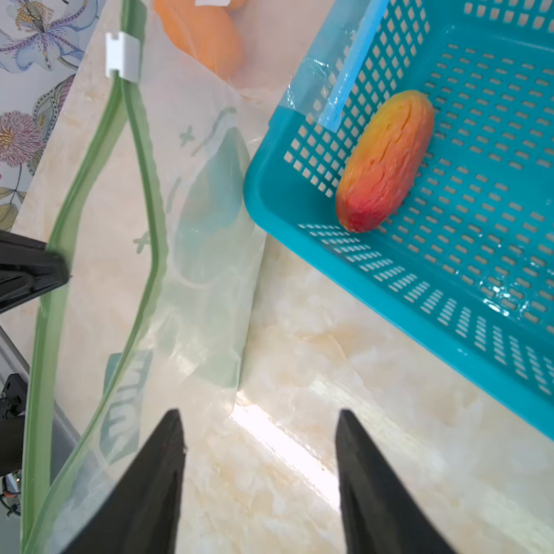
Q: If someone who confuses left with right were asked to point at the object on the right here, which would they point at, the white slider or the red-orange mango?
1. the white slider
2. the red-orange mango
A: 1
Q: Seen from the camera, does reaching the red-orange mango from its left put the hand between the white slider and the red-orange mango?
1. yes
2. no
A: 1
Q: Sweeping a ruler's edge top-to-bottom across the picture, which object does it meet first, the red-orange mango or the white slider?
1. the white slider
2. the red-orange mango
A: 1
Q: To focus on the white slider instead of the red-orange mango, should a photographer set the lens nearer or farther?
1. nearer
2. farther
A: 1
